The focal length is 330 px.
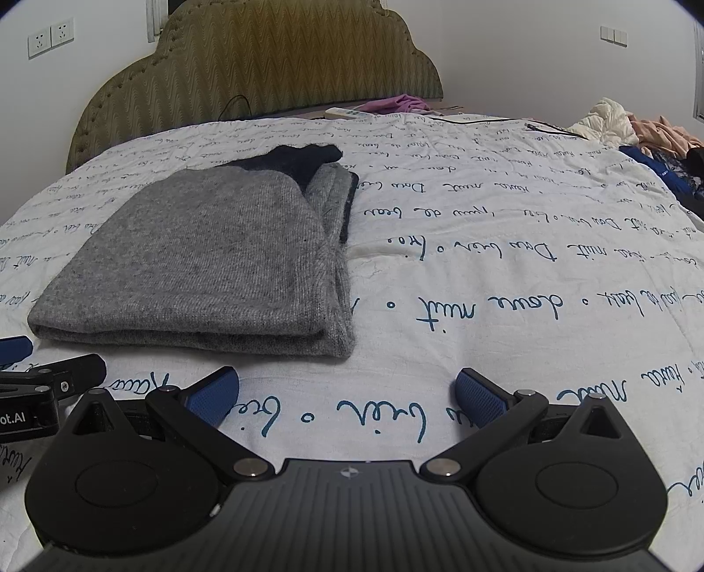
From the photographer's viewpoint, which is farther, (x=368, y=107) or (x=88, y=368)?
(x=368, y=107)

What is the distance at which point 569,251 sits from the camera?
203 mm

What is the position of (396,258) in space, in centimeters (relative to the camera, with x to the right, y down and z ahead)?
(2.9, -2.2, 19.6)

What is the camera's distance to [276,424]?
0.382ft

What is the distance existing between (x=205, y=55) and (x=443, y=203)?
104.9 centimetres

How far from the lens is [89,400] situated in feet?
0.208

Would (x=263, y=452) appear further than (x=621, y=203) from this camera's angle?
No

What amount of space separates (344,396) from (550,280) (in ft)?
0.476

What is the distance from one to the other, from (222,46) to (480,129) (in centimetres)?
89.9

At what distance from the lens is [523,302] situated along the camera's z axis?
0.164m

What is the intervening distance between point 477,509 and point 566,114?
2026 millimetres

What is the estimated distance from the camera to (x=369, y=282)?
0.178 meters

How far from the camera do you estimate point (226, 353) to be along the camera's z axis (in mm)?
142

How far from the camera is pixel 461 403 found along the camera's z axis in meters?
0.120

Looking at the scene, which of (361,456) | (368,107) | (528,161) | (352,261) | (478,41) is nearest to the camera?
(361,456)

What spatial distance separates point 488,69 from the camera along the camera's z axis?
149.4 cm

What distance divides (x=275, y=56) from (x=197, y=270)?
1.213m

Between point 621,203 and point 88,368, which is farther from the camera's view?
point 621,203

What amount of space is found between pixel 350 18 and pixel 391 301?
5.060ft

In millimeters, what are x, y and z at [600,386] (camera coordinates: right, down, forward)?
(116, 42, 114)

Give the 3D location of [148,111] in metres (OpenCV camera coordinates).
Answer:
(-0.631, -0.580, 0.765)

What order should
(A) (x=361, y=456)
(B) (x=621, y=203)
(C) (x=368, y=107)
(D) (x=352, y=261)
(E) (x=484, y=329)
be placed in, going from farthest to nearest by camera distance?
(C) (x=368, y=107)
(B) (x=621, y=203)
(D) (x=352, y=261)
(E) (x=484, y=329)
(A) (x=361, y=456)

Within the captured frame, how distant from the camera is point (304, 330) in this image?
0.129 m
